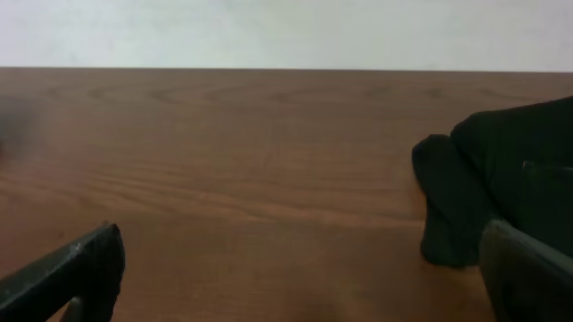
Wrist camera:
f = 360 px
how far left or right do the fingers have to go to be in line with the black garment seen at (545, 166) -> right by 0.202 meters
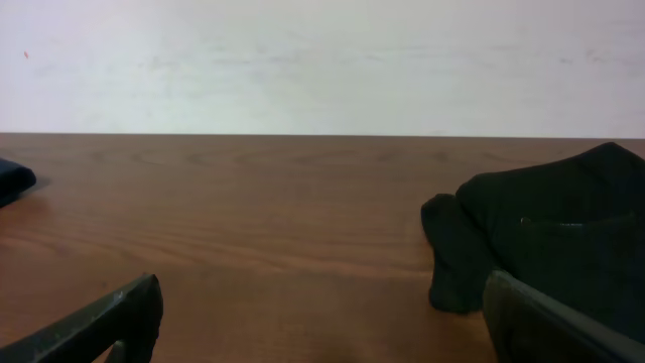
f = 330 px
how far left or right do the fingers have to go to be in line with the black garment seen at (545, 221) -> right by 0.211 meters
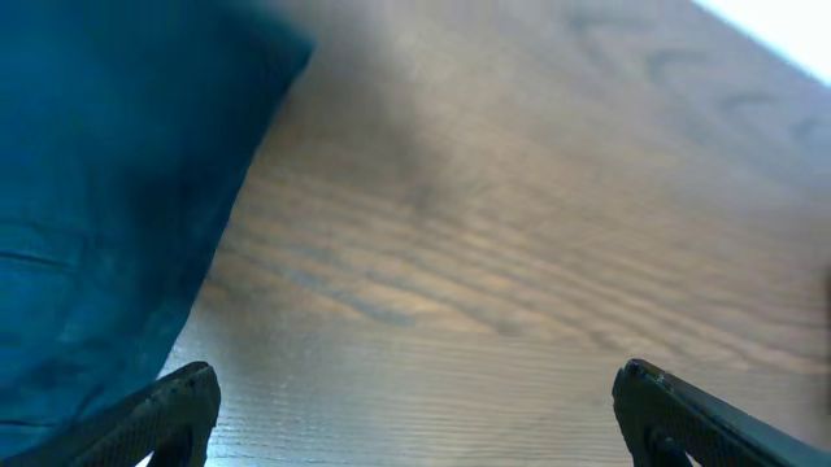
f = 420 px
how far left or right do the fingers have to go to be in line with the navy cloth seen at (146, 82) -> left by 0.108 meters
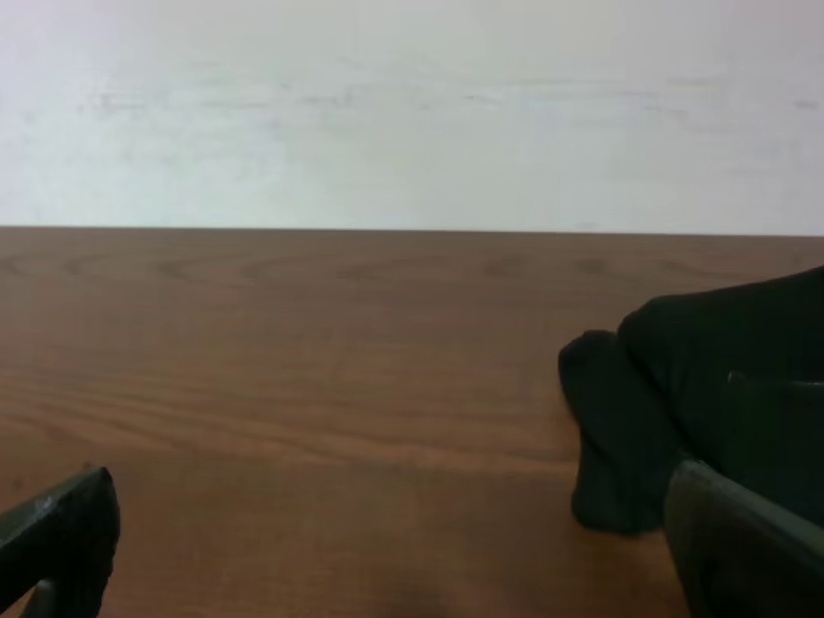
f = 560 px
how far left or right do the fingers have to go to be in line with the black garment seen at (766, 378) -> right by 0.207 meters
